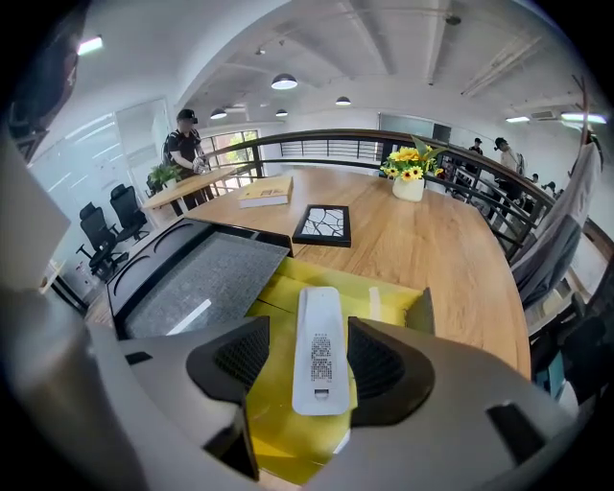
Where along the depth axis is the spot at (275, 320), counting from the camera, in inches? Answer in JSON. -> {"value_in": 6.5}
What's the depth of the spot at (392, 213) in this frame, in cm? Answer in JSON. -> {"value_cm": 37.0}
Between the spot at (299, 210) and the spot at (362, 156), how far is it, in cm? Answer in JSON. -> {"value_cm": 585.4}
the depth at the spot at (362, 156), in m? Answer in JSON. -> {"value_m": 4.777}
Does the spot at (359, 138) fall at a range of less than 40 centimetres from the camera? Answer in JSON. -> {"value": false}
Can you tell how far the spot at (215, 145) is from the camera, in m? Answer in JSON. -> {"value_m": 4.406}
